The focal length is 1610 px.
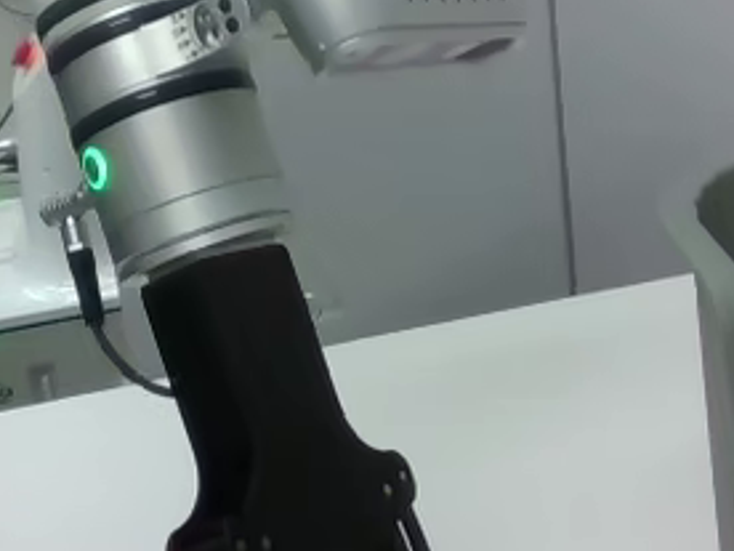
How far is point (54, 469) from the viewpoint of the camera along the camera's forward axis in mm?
700

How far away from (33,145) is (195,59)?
1.393 metres

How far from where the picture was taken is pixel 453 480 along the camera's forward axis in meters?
0.652

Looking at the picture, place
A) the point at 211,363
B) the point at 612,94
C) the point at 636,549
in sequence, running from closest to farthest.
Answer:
the point at 211,363 < the point at 636,549 < the point at 612,94

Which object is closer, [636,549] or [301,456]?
[301,456]

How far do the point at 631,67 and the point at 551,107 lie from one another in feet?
0.135

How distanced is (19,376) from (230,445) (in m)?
1.484

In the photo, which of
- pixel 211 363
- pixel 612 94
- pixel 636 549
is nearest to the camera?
pixel 211 363

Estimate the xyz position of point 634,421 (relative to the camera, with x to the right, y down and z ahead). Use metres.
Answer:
(0.109, 0.060, 0.674)

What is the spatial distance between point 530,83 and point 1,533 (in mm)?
323

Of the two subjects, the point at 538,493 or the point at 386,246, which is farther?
the point at 386,246

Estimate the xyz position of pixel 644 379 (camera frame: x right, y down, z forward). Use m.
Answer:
(0.118, 0.044, 0.703)

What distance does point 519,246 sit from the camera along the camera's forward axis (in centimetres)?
81.5

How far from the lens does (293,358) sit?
45.2 cm

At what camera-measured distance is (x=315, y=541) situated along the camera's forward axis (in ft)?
1.485

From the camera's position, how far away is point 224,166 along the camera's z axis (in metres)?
0.446

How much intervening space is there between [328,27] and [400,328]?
1.337 feet

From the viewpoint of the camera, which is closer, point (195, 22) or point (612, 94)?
point (195, 22)

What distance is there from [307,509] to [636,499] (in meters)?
0.213

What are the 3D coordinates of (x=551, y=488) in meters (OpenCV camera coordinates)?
(0.072, 0.083, 0.641)

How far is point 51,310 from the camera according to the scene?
184.3 cm

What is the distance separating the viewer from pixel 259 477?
1.461ft

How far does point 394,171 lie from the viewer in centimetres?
78.6
